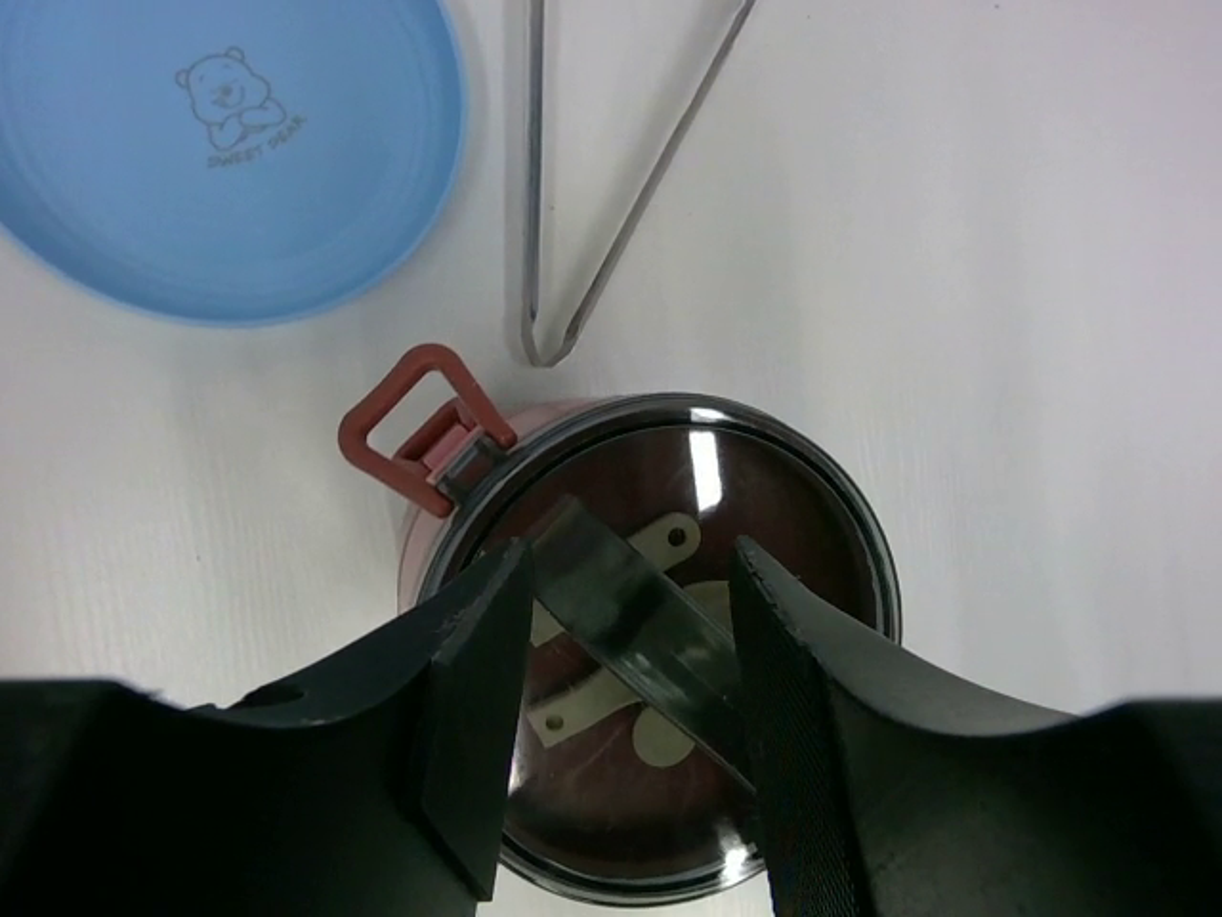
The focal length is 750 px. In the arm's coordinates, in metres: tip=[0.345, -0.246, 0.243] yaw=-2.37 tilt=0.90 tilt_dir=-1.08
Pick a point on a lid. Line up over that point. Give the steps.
Lid: at (625, 812)
Where the gripper would land: (593, 542)
Gap right in the picture ≈ 0.016 m
Gap up in the picture ≈ -0.078 m
Picture right, in the arm's axes = (cos(yaw), sin(yaw)) = (cos(-2.37), sin(-2.37)) = (-0.717, -0.697)
Picture up, in the arm's axes = (-sin(yaw), cos(yaw)) = (0.697, -0.717)
Move = gap right × picture right + gap up × picture up = 0.016 × (-0.717, -0.697) + (-0.078) × (0.697, -0.717) = (-0.066, 0.045) m
Target = tip + move = (0.345, -0.246) + (-0.066, 0.045) = (0.279, -0.201) m
Distance to move = √((-0.066)² + 0.045²) = 0.080 m
Lined up before the move (within 0.02 m)? 0.080 ≥ 0.02, so no
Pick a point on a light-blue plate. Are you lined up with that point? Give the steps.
Light-blue plate: at (218, 161)
Where the gripper would land: (593, 542)
Gap right in the picture ≈ -0.112 m
Gap up in the picture ≈ 0.146 m
Picture right, in the arm's axes = (cos(yaw), sin(yaw)) = (cos(-2.37), sin(-2.37)) = (-0.717, -0.697)
Picture up, in the arm's axes = (-sin(yaw), cos(yaw)) = (0.697, -0.717)
Move = gap right × picture right + gap up × picture up = -0.112 × (-0.717, -0.697) + 0.146 × (0.697, -0.717) = (0.182, -0.027) m
Target = tip + move = (0.345, -0.246) + (0.182, -0.027) = (0.527, -0.273) m
Distance to move = √(0.182² + (-0.027)²) = 0.184 m
Lined up (within 0.02 m)? 0.184 ≥ 0.02, so no
